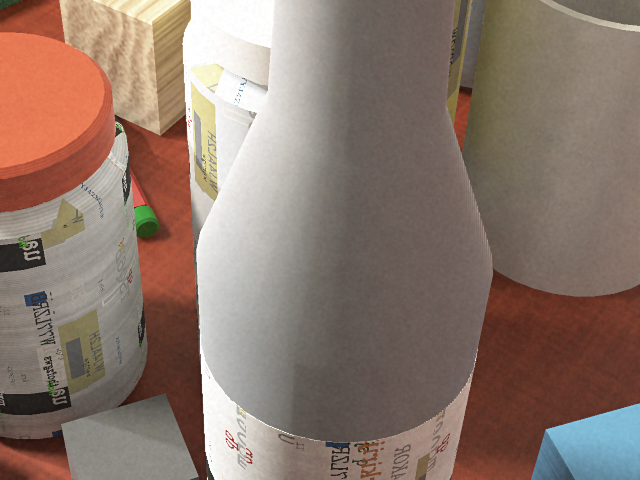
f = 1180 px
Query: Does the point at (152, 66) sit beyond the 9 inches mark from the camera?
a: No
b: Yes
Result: b
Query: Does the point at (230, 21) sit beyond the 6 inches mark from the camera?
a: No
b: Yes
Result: b
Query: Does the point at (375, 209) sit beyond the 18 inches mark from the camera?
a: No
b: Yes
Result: a
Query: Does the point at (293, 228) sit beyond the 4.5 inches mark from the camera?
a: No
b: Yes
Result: b
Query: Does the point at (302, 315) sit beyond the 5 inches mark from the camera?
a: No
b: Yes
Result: b
